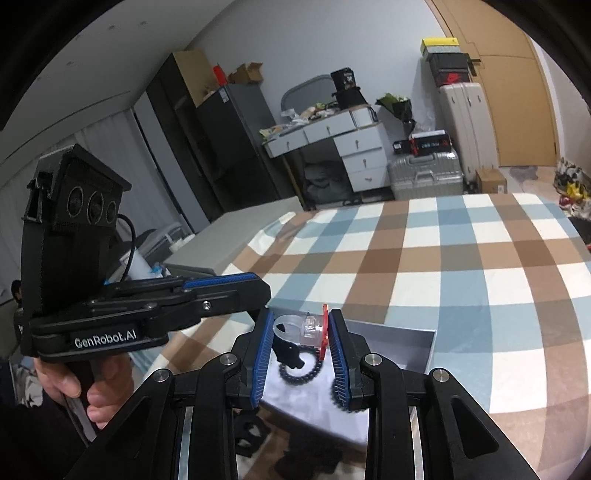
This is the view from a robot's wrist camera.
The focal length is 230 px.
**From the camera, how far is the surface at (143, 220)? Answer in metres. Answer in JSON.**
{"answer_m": 2.735}

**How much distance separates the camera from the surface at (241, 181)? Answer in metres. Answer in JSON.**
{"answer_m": 2.108}

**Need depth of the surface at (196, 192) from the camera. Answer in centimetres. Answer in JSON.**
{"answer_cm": 259.9}

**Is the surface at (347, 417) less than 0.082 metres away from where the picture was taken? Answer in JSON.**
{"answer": false}

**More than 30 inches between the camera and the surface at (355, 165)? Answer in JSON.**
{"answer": true}

